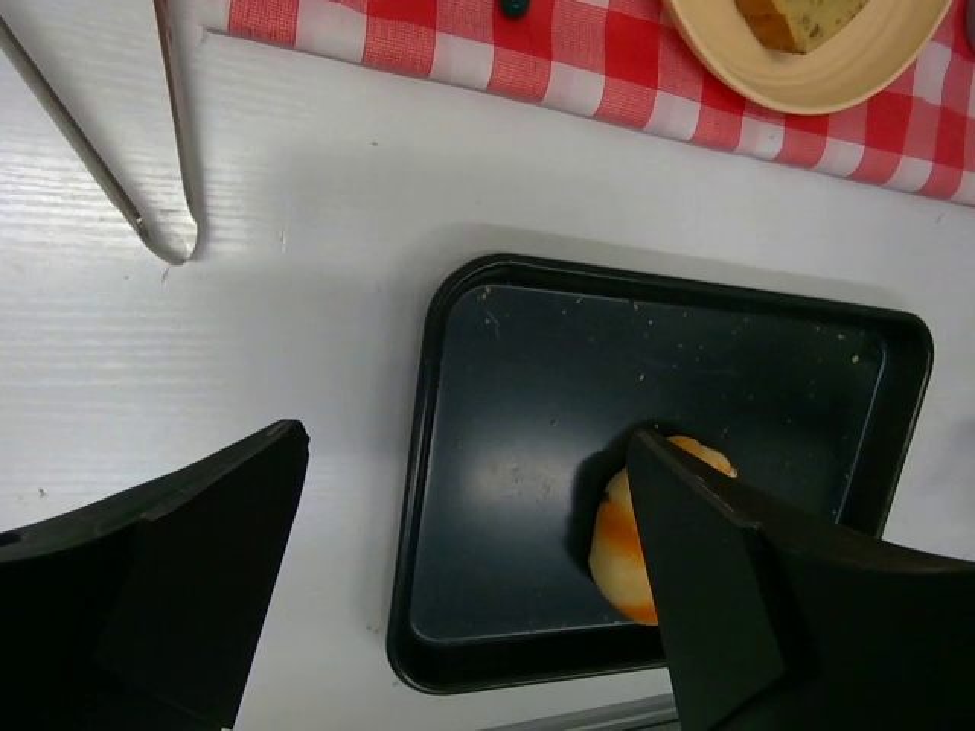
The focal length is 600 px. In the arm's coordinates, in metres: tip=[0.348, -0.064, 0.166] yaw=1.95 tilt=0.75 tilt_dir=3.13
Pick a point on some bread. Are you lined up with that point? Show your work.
Bread: pixel (794, 26)
Going straight down, the gripper lands at: (371, 345)
Offset right in the picture: about 0.198 m
Offset up in the picture: about 0.151 m
Picture right, in the arm's axes = (cos(yaw), sin(yaw)) = (cos(1.95), sin(1.95)) = (-0.370, 0.929)
Picture up, in the arm's axes = (-sin(yaw), cos(yaw)) = (-0.929, -0.370)
Move = offset right * picture right + offset up * picture up = 0.198 * (-0.370, 0.929) + 0.151 * (-0.929, -0.370) = (-0.214, 0.128) m
Target = tip + move = (0.348, -0.064) + (-0.214, 0.128) = (0.134, 0.064) m
Distance to move = sqrt((-0.214)^2 + 0.128^2) = 0.249 m
Lined up (within 0.02 m)? 0.249 >= 0.02, so no
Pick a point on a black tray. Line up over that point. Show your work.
Black tray: pixel (553, 357)
Going straight down, the gripper lands at: (371, 345)
Offset right in the picture: about 0.096 m
Offset up in the picture: about -0.010 m
Picture right, in the arm's axes = (cos(yaw), sin(yaw)) = (cos(1.95), sin(1.95)) = (-0.370, 0.929)
Picture up, in the arm's axes = (-sin(yaw), cos(yaw)) = (-0.929, -0.370)
Move = offset right * picture right + offset up * picture up = 0.096 * (-0.370, 0.929) + (-0.010) * (-0.929, -0.370) = (-0.026, 0.093) m
Target = tip + move = (0.348, -0.064) + (-0.026, 0.093) = (0.322, 0.029) m
Distance to move = sqrt((-0.026)^2 + 0.093^2) = 0.097 m
Lined up to begin with (within 0.02 m)? 0.097 >= 0.02, so no
